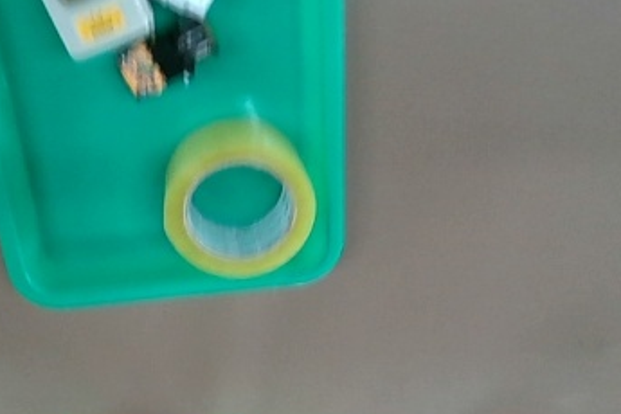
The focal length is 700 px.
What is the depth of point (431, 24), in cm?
50.0
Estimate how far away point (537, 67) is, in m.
0.519
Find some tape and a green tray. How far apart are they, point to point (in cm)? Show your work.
Tape: pixel (252, 249), depth: about 54.1 cm
Green tray: pixel (72, 153), depth: about 53.0 cm
Offset across the image: about 15.5 cm
Depth offset = 54.1 - 53.0 = 1.1 cm
Straight-line distance = sqrt(offset across the image^2 + depth offset^2) = sqrt(15.5^2 + 1.1^2) = 15.5 cm
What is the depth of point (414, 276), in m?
0.601
